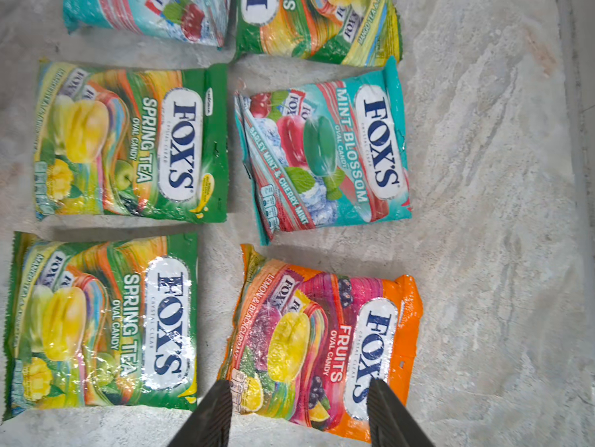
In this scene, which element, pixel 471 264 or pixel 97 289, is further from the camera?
pixel 471 264

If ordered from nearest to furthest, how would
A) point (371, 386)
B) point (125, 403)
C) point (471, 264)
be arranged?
point (371, 386) → point (125, 403) → point (471, 264)

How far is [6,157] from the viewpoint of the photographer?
0.251 meters

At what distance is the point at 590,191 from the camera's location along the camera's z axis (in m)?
0.309

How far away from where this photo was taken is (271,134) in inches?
9.27

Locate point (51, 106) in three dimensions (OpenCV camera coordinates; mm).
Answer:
(-202, -90, 227)

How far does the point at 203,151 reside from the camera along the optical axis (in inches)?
9.91

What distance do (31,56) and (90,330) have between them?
0.252 meters

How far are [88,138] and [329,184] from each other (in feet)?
0.660

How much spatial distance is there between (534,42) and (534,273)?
0.228 m

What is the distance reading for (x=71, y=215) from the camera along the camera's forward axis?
247 mm

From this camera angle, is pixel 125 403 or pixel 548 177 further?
pixel 548 177

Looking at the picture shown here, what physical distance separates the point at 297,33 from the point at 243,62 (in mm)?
61

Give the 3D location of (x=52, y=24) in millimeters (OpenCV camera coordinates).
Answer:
(-236, -179, 272)

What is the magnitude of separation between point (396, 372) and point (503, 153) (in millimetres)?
230

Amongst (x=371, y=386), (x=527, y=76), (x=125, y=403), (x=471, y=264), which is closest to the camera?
(x=371, y=386)

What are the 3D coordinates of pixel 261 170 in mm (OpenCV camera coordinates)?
(-31, -41, 234)

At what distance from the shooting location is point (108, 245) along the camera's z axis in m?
0.219

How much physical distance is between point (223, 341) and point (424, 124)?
280mm

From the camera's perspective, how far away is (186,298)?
22.2 centimetres

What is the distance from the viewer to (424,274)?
25.9cm

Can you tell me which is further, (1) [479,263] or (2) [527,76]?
(2) [527,76]

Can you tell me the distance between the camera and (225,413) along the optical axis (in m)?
0.077
